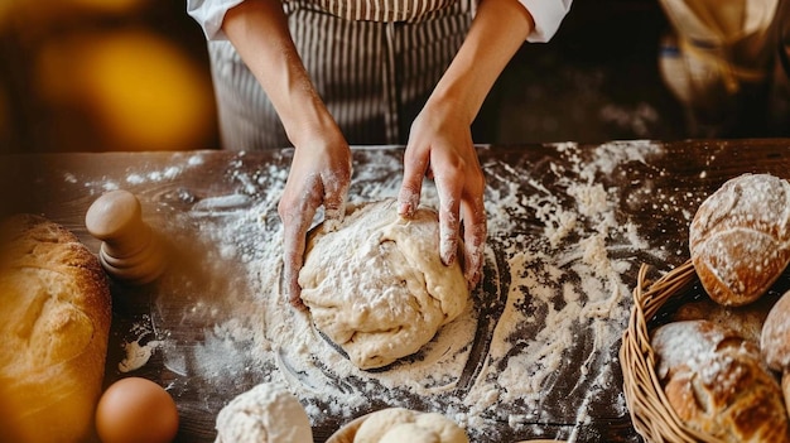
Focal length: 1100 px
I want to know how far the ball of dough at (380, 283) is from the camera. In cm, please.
~107.8 centimetres
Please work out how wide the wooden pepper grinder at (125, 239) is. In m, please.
~0.059 metres
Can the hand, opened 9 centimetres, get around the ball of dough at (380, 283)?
no
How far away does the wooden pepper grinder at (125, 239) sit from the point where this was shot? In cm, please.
~113.4 centimetres
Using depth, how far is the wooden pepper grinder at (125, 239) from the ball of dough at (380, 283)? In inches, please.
~10.7 inches
